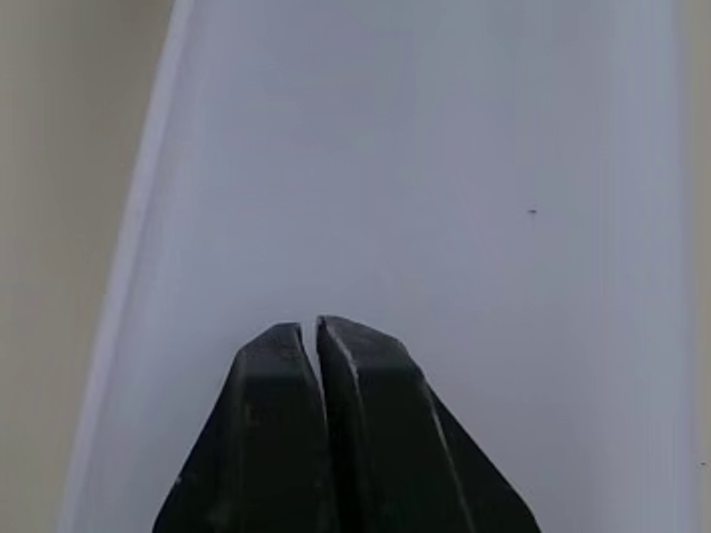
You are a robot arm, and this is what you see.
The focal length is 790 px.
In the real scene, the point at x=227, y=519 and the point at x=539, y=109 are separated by 4 inches, point to point.
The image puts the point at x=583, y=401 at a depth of 5 inches.
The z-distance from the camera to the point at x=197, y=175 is 5 inches.
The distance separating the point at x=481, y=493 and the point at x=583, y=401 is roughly 2 inches.
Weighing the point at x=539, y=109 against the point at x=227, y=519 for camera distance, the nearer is the point at x=227, y=519.
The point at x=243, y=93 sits 5 inches from the camera.
